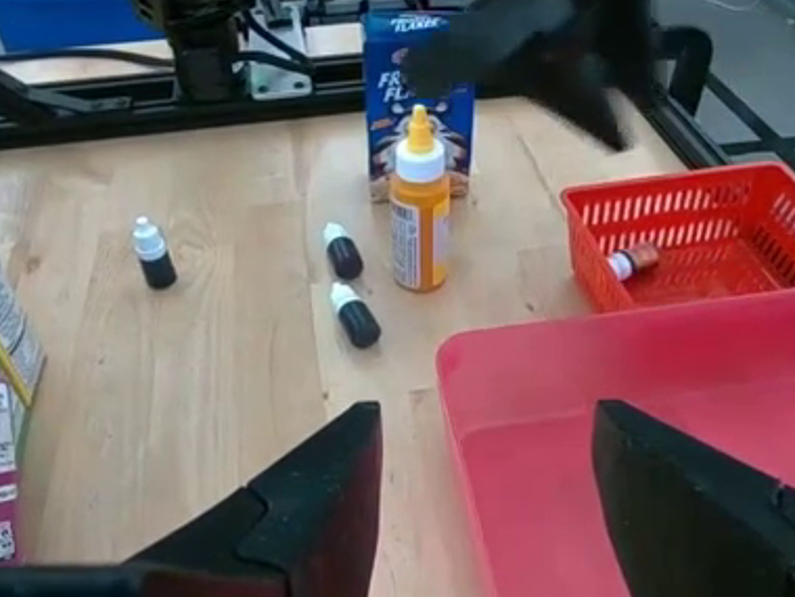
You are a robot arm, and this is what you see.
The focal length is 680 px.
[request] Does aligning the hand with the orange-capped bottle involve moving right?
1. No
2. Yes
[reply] 1. No
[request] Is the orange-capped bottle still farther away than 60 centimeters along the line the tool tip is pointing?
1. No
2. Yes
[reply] 1. No
